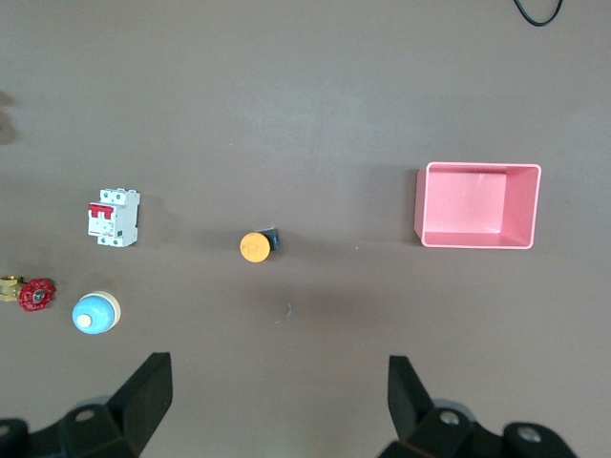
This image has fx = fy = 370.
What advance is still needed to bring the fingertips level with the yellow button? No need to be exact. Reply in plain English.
The axial distance from the jaws to the yellow button is 0.32 m.
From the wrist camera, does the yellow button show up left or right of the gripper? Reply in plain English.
The lateral correction needed for the yellow button is to the left.
